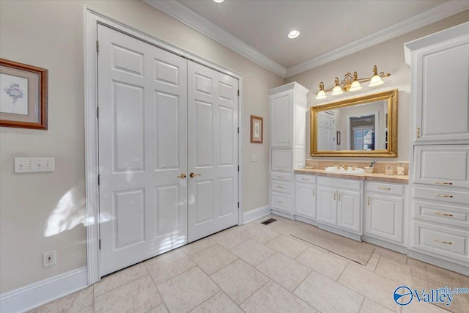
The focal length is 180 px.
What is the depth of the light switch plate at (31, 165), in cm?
135.1
